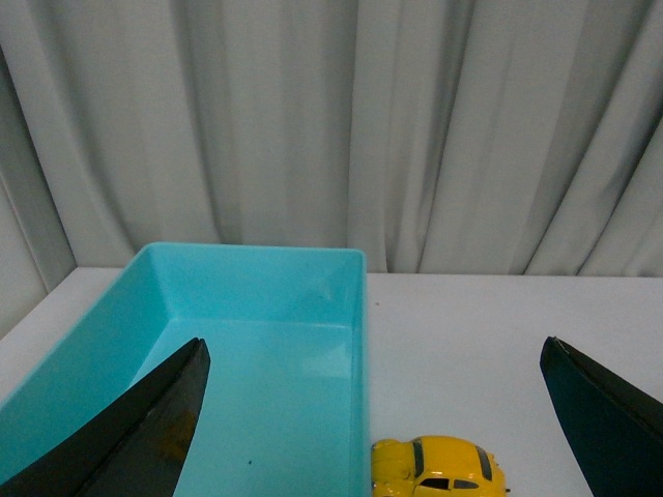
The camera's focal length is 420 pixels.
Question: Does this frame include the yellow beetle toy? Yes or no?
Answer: Yes.

